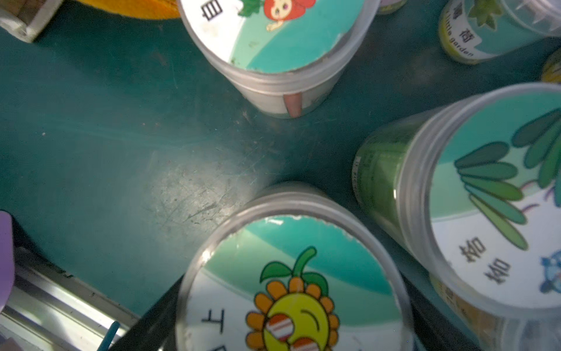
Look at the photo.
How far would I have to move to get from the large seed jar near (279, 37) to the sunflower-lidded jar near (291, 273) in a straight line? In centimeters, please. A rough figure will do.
8 cm.
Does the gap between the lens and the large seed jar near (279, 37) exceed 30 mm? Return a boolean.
True
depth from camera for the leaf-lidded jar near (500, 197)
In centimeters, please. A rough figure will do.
7 cm.
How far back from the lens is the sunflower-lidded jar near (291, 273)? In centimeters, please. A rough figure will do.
6 cm.
